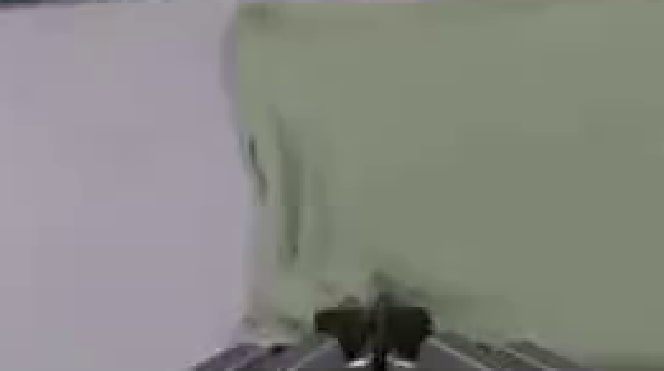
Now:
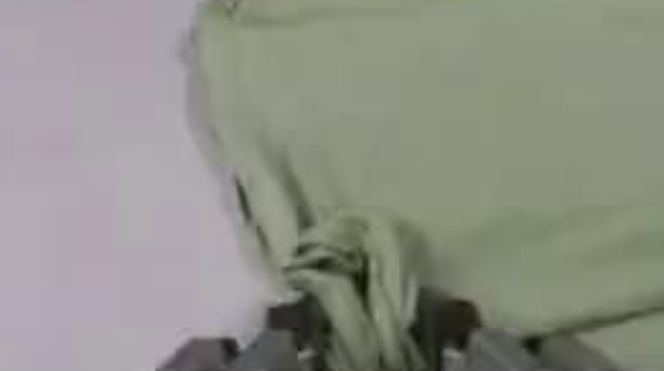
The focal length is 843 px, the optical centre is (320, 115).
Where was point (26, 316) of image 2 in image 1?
[124, 250]
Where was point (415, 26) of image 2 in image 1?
[406, 50]
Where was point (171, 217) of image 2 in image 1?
[222, 187]
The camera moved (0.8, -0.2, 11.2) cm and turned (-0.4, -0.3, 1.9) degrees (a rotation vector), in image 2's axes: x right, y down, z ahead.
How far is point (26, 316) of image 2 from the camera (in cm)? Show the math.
In image 1: (124, 250)
Lens distortion: small
Corrected for the turn = (124, 250) rotated by (0.4, 0.3, -1.9) degrees = (133, 250)
Parallax in x = 133 - 26 = 107 px
Pixels from centre = 133 - 320 = -187 px
Depth = (focal length * move right - pixels from centre * move ahead) / parallax = (843 * 0.8 - (-187) * 11.2) / 107 = (674.4 - (-2094.4)) / 107 = 2768.8 / 107 = 25.9 cm
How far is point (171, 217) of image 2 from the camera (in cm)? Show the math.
In image 1: (222, 187)
Lens distortion: small
Corrected for the turn = (222, 187) rotated by (0.4, 0.3, -1.9) degrees = (229, 184)
Parallax in x = 229 - 171 = 58 px
Pixels from centre = 229 - 320 = -91 px
Depth = (focal length * move right - pixels from centre * move ahead) / parallax = (843 * 0.8 - (-91) * 11.2) / 58 = (674.4 - (-1019.2)) / 58 = 1693.6 / 58 = 29.2 cm
